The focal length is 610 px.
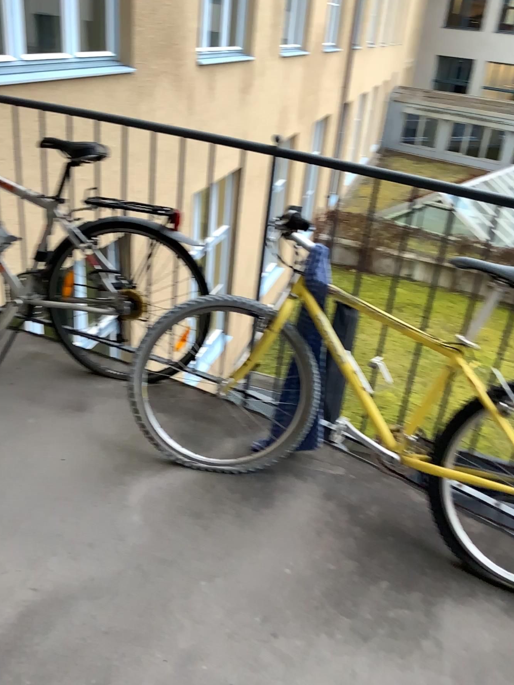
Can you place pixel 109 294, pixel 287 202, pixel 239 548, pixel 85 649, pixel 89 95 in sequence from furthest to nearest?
pixel 89 95
pixel 109 294
pixel 287 202
pixel 239 548
pixel 85 649

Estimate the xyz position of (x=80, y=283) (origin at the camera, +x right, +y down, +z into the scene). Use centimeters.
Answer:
(-72, -24, 248)

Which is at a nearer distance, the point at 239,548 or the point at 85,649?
the point at 85,649

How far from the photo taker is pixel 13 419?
88.6 inches

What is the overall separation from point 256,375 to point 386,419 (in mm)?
453

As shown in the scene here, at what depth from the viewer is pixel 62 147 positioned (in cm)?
223

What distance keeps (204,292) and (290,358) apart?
1.29 feet

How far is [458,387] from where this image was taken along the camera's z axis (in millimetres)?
1799

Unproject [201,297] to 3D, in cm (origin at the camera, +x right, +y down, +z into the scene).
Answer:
(-19, -15, 204)

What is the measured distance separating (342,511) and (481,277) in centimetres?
85

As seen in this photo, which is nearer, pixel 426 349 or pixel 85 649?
pixel 85 649

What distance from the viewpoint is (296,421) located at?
2157 mm

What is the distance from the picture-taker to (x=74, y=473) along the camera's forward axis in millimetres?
2034

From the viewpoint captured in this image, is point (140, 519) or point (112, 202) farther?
point (112, 202)

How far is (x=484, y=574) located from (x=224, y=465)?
0.87 m

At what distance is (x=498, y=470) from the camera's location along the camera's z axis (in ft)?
5.72

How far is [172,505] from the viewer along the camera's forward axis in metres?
1.95

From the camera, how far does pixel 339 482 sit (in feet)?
6.94

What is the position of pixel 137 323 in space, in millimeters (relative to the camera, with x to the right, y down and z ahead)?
(-477, -76, 2455)

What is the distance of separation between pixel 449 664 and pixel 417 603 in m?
0.18

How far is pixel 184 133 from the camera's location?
219 centimetres

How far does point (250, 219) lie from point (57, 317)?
107 cm

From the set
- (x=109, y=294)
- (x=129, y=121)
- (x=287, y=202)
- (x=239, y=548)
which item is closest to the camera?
(x=239, y=548)
